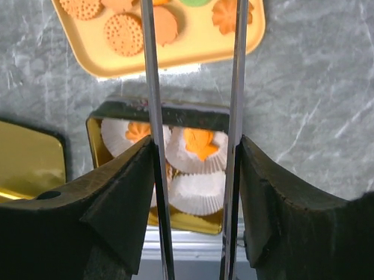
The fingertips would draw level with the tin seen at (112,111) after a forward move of 132 millimeters.
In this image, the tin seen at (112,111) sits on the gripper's left.
